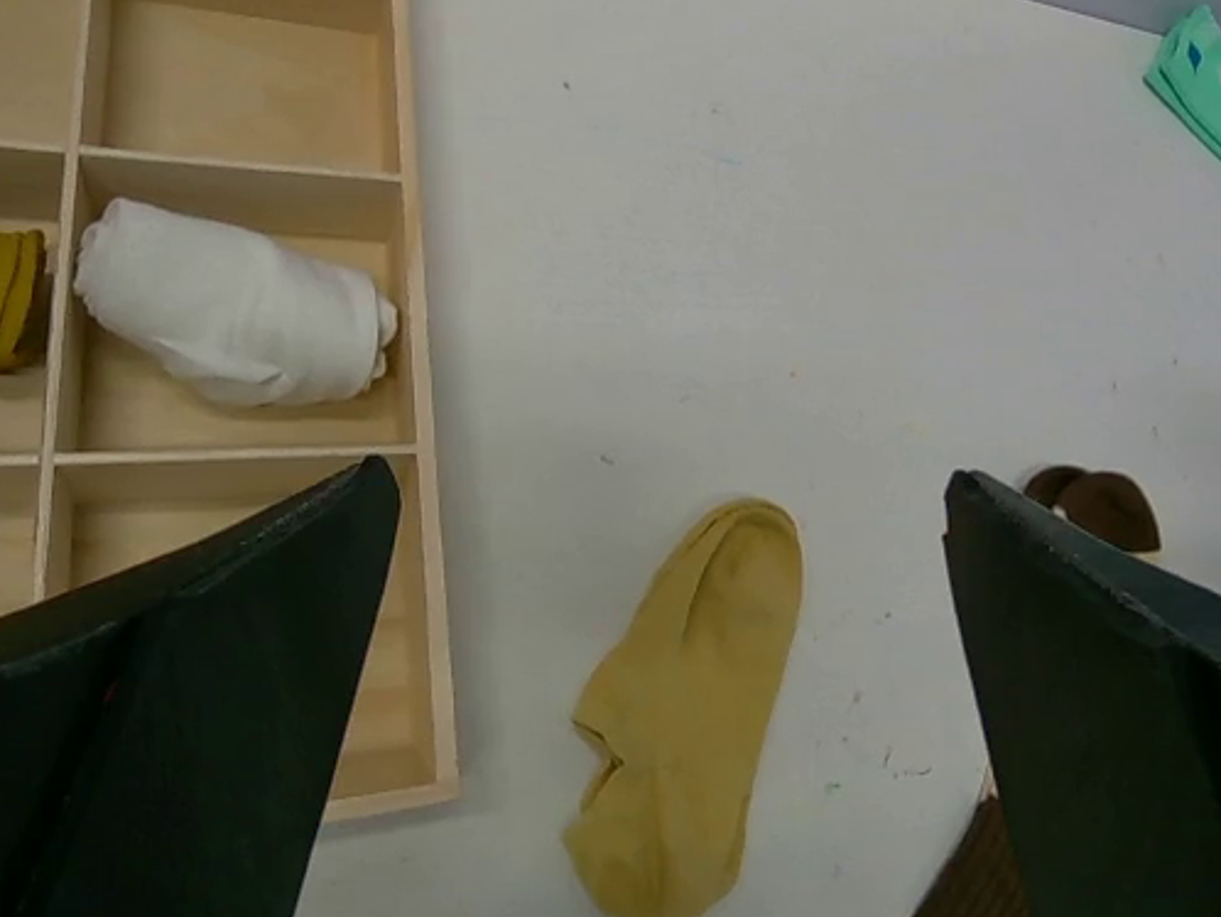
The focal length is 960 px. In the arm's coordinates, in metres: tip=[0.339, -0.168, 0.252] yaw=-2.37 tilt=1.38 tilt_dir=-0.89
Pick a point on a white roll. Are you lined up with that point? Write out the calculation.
White roll: pixel (253, 319)
Where the gripper would land, going straight down: (435, 679)
Gap right in the picture ≈ -0.076 m
Gap up in the picture ≈ 0.109 m
Picture right, in the arm's axes = (cos(yaw), sin(yaw)) = (cos(-2.37), sin(-2.37)) = (-0.717, -0.697)
Picture up, in the arm's axes = (-sin(yaw), cos(yaw)) = (0.697, -0.717)
Move = gap right × picture right + gap up × picture up = -0.076 × (-0.717, -0.697) + 0.109 × (0.697, -0.717) = (0.130, -0.025) m
New position = tip + move = (0.339, -0.168) + (0.130, -0.025) = (0.469, -0.193) m
Length of the move = √(0.130² + (-0.025)²) = 0.132 m
Lined up (within 0.02 m)? 0.132 ≥ 0.02, so no
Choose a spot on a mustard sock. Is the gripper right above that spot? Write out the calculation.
Mustard sock: pixel (677, 700)
Where the gripper would land, going straight down: (435, 679)
Gap right in the picture ≈ 0.098 m
Gap up in the picture ≈ 0.006 m (as if seen from straight overhead; perspective puts the point's pixel below the landing spot)
Picture right, in the arm's axes = (cos(yaw), sin(yaw)) = (cos(-2.37), sin(-2.37)) = (-0.717, -0.697)
Picture up, in the arm's axes = (-sin(yaw), cos(yaw)) = (0.697, -0.717)
Move = gap right × picture right + gap up × picture up = 0.098 × (-0.717, -0.697) + 0.006 × (0.697, -0.717) = (-0.066, -0.073) m
New position = tip + move = (0.339, -0.168) + (-0.066, -0.073) = (0.273, -0.241) m
Length of the move = √((-0.066)² + (-0.073)²) = 0.098 m
Lined up (within 0.02 m)? 0.098 ≥ 0.02, so no
